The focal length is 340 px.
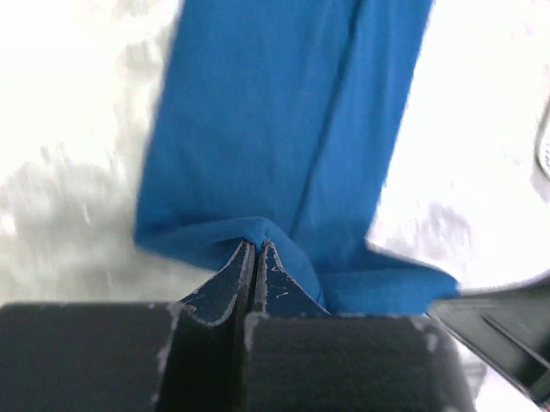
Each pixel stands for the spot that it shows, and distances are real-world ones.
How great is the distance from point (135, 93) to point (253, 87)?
75 millimetres

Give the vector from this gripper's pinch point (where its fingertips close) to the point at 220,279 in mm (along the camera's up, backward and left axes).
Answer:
(-3, 52, 9)

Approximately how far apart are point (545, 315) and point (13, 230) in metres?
0.320

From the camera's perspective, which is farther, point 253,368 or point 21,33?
point 21,33

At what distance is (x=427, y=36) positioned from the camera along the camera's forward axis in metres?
0.316

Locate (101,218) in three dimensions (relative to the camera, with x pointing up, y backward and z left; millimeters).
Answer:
(-6, -193, 99)

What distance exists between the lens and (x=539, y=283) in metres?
0.234

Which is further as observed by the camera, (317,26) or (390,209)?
(390,209)

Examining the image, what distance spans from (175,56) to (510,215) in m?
0.581

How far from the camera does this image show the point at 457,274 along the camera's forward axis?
0.486m

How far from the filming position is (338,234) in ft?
0.988

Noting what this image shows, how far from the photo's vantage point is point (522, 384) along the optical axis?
0.216m

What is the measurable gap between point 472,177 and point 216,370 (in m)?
0.473

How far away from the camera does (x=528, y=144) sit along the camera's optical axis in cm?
52.1

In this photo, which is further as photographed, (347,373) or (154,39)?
(154,39)

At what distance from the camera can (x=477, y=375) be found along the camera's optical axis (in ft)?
2.139

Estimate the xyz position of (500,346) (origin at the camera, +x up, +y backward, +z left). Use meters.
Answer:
(-0.094, -0.225, -0.154)

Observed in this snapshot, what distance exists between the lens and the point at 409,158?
34.7 centimetres

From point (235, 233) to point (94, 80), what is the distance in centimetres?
11.0

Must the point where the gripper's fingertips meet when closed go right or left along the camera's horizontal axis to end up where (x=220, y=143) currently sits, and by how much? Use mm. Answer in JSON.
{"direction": "left", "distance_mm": 29}

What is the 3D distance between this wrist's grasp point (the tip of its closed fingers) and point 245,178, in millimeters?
96

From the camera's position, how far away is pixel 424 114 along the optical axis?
0.343m

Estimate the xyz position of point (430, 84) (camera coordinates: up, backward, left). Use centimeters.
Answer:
(12.6, -33.8, -15.9)

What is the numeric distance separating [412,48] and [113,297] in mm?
314

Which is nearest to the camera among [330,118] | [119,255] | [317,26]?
[119,255]

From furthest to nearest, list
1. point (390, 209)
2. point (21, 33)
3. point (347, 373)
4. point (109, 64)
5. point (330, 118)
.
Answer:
1. point (390, 209)
2. point (330, 118)
3. point (109, 64)
4. point (21, 33)
5. point (347, 373)

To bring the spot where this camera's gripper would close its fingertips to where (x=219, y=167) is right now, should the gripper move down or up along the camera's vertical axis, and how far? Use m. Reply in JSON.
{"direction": "up", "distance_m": 0.044}
